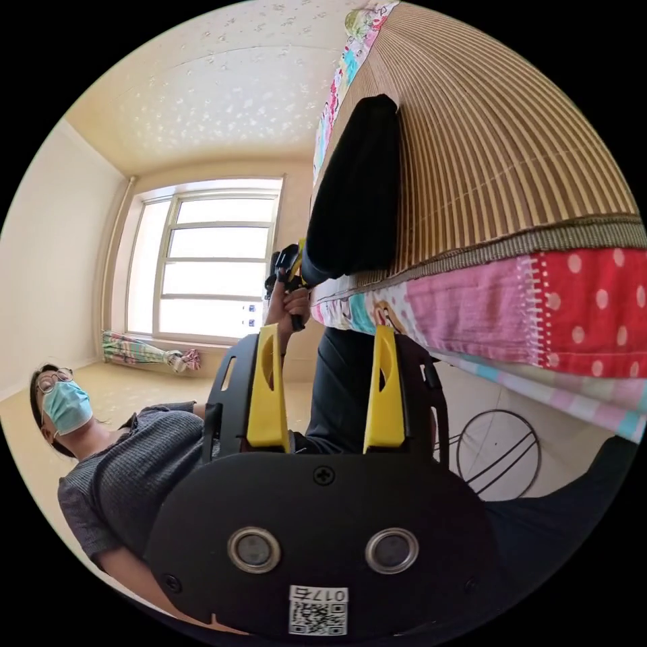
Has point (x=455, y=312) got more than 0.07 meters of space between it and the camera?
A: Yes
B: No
A
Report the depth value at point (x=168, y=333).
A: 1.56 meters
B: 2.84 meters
A
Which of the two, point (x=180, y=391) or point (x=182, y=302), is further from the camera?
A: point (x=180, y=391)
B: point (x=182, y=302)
B
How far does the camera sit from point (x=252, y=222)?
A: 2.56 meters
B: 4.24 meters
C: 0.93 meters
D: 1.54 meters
D
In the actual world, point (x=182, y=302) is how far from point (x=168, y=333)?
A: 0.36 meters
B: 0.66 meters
A
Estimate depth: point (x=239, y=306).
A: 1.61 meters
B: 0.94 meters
A
